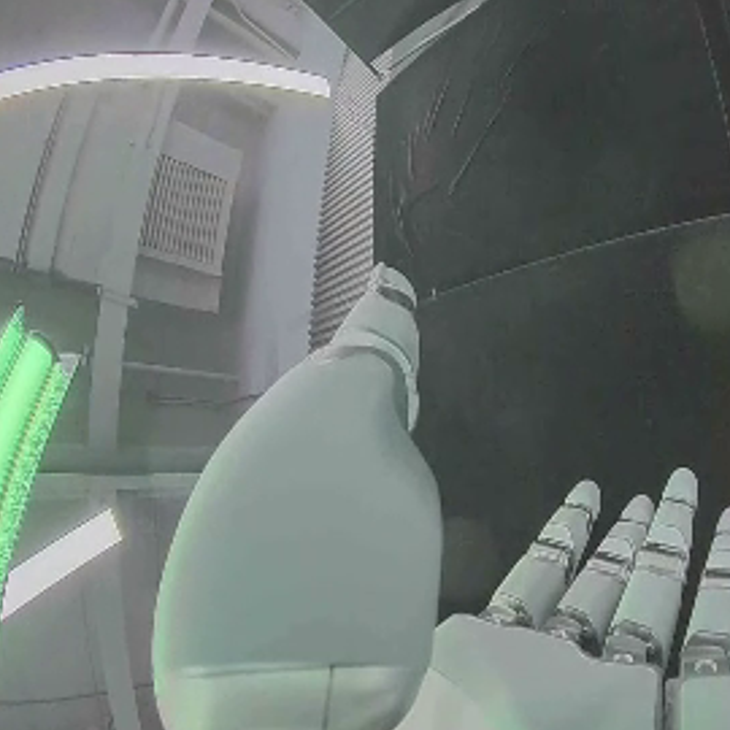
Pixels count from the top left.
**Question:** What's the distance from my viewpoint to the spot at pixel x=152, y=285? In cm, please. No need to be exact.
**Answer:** 201 centimeters

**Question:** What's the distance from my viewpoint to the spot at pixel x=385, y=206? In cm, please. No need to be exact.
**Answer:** 123 centimeters

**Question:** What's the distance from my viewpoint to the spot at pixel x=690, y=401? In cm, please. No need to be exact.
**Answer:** 45 centimeters

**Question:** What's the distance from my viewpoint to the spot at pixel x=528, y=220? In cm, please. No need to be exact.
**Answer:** 76 centimeters

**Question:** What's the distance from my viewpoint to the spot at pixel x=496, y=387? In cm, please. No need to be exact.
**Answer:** 80 centimeters

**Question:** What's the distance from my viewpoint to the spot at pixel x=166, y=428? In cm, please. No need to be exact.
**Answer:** 202 centimeters

